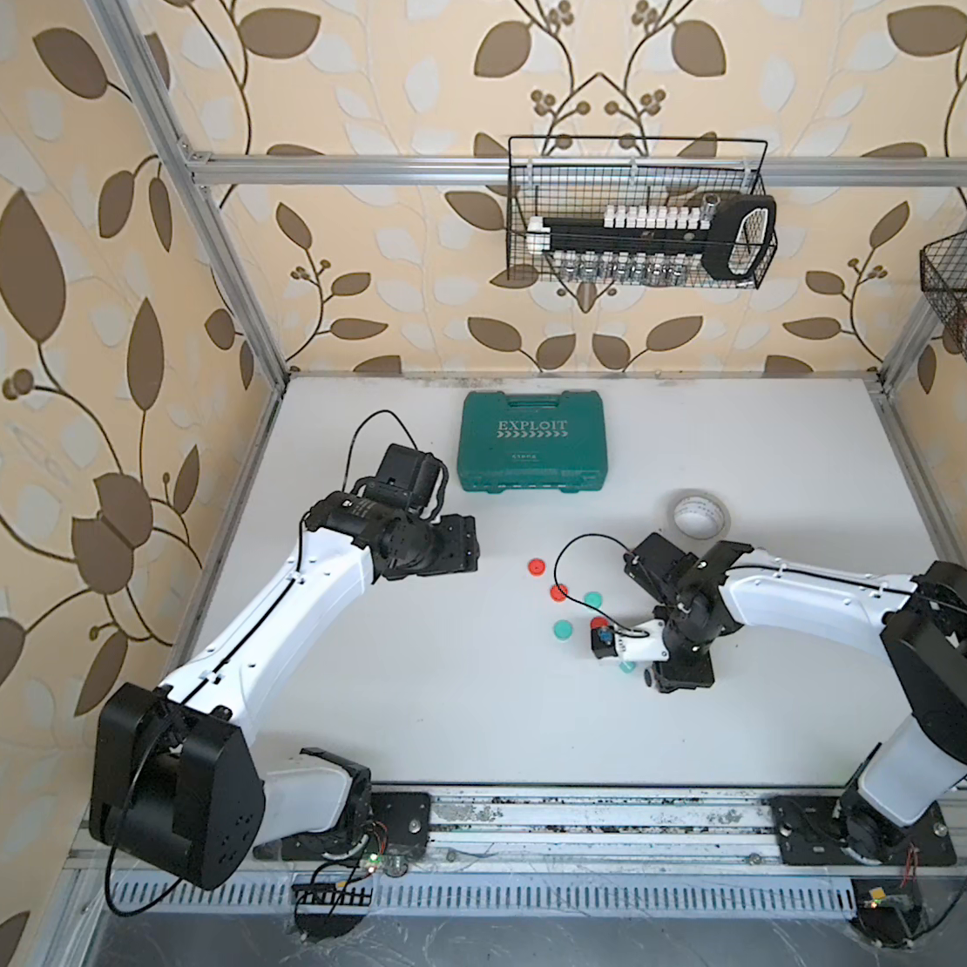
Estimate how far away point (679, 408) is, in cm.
116.5
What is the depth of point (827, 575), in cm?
56.2
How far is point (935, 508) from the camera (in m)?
1.09
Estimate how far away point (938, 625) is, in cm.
52.0
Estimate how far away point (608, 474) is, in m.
1.07
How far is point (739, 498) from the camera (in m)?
1.02
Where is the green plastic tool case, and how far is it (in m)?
(558, 442), 1.075 m
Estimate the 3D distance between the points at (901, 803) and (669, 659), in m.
0.27
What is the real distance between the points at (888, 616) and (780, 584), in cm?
10.6
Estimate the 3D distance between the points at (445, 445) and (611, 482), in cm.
28.7
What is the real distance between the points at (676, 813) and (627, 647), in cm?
20.0
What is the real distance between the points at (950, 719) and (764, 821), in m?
0.40
